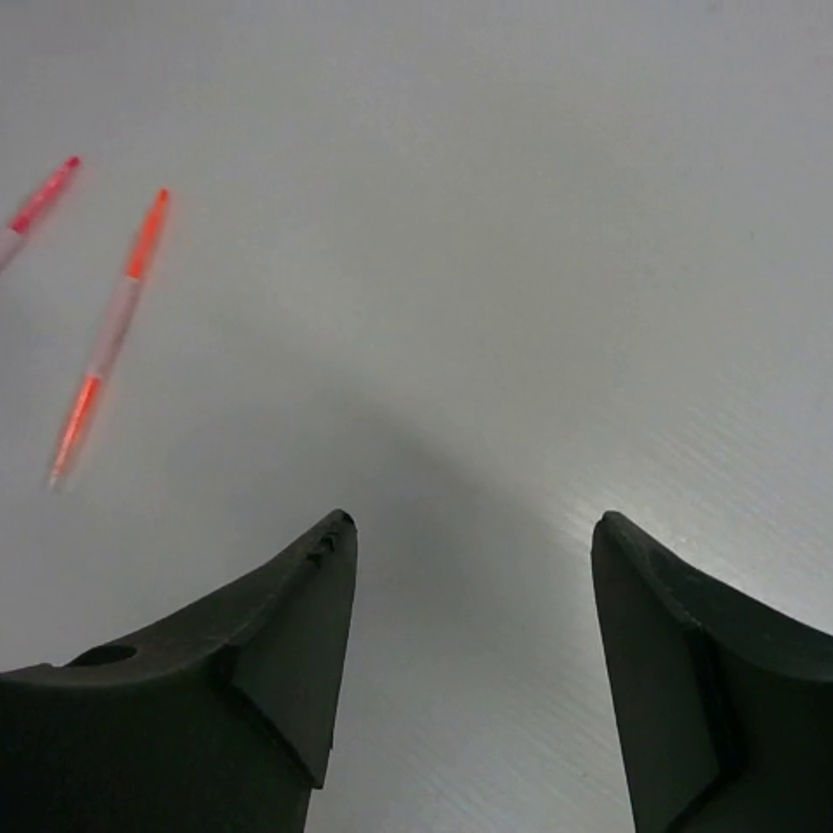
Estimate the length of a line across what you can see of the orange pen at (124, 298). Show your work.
Physical size ≈ 14.1 cm
Edges: (56, 485), (165, 190)
Size in pixels = √((165 − 56)² + (485 − 190)²) = 314 px
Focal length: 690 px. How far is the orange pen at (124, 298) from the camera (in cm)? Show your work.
Distance from the camera = focal length × physical size / size in pixels = 690 × 14.1 / 314 = 31.0 cm
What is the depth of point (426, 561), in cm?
27.9
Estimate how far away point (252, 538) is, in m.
0.286
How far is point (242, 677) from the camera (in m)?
0.077
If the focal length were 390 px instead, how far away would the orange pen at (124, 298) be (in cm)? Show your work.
Distance from the camera = focal length × physical size / size in pixels = 390 × 14.1 / 314 = 17.5 cm
